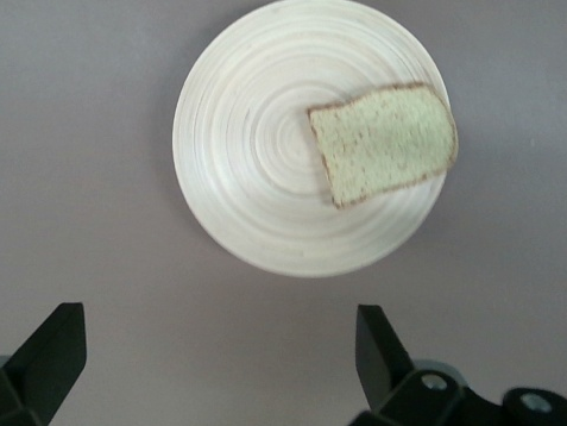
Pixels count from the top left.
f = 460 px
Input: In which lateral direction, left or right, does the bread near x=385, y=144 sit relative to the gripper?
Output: From what I can see, right.
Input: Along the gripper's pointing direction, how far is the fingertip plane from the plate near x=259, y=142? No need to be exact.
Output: 37 cm or so.
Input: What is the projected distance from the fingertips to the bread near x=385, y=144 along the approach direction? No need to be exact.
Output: Approximately 34 cm.
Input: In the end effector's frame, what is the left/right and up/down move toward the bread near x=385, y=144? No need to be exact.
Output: Move 16 cm right and 5 cm up.
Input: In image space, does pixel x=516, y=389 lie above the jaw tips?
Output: No.
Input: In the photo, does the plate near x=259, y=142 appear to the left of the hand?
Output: no
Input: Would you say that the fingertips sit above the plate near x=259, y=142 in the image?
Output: No.
